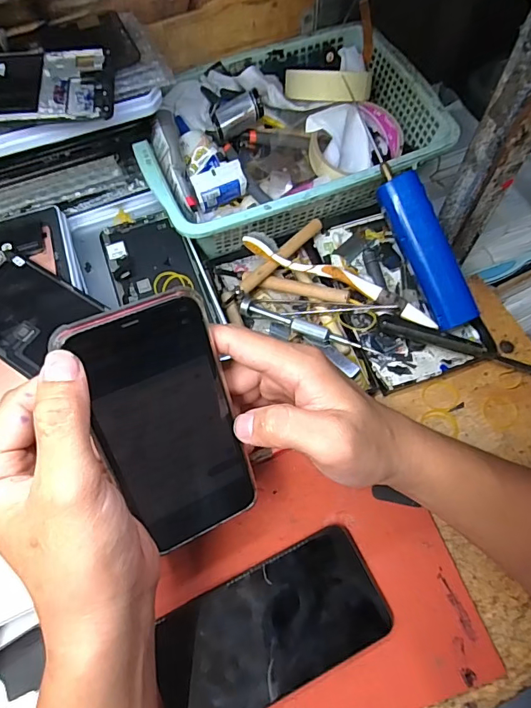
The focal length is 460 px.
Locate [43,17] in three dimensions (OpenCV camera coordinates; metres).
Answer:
(-0.171, -0.259, 0.353)

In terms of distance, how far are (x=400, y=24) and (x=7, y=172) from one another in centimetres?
57.7

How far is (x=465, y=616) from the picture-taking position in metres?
0.307

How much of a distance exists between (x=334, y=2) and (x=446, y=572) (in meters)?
0.508

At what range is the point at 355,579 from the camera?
310 mm

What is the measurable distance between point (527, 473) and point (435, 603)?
0.366 feet

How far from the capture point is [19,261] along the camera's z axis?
0.361 metres

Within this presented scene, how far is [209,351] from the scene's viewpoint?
0.249m

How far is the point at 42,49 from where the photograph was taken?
0.348 metres

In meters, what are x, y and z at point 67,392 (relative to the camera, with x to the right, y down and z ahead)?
(-0.086, 0.017, 0.198)

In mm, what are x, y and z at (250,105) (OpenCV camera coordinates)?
(-14, -227, 422)

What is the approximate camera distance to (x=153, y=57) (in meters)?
0.357

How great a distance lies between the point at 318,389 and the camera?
9.79 inches

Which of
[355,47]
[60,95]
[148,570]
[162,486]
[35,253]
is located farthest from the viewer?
[355,47]

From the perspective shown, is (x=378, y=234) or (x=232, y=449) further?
(x=378, y=234)

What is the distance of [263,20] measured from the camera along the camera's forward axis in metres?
0.433

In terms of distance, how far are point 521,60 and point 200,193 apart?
250mm

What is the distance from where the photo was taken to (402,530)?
0.332 m

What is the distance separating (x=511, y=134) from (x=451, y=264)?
10.1 centimetres

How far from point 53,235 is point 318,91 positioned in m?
0.272

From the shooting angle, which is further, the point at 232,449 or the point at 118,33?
the point at 118,33

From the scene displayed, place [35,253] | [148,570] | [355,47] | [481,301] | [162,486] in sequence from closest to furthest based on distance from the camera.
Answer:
[148,570] → [162,486] → [35,253] → [481,301] → [355,47]

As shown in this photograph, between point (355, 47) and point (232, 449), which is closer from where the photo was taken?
point (232, 449)
